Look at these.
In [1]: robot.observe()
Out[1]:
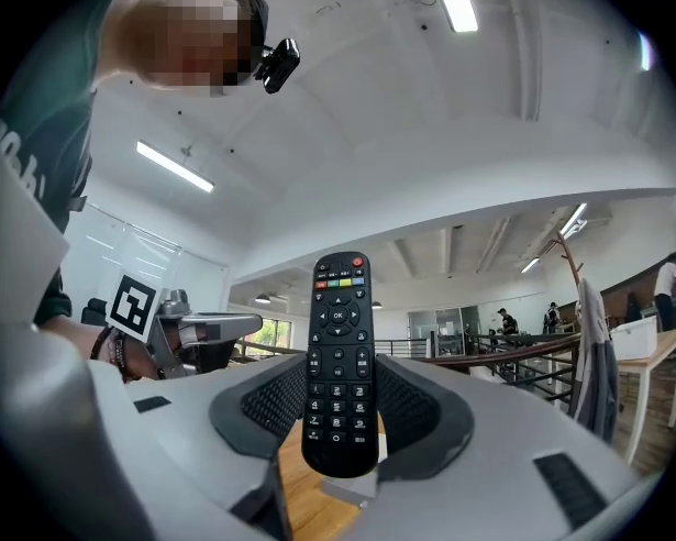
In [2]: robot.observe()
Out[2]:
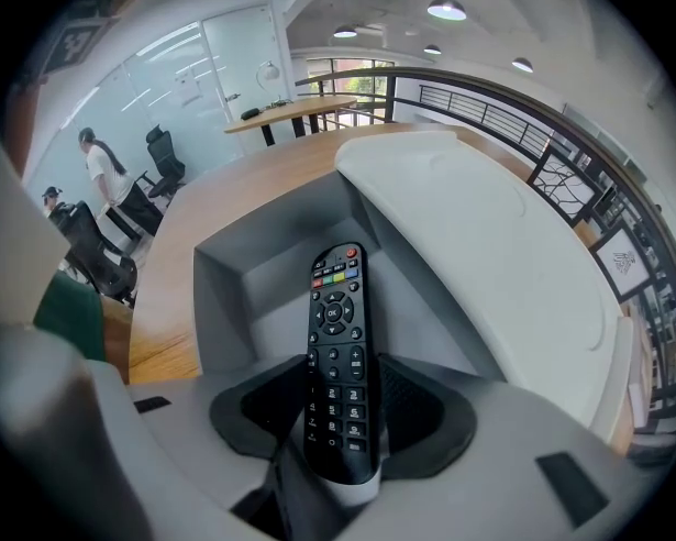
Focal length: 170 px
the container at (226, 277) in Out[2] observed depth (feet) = 0.4
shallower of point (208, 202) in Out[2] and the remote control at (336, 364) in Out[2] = remote control at (336, 364) in Out[2]
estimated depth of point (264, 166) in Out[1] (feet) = 8.0
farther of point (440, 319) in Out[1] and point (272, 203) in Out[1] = point (440, 319) in Out[1]
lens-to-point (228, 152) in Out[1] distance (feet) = 6.9
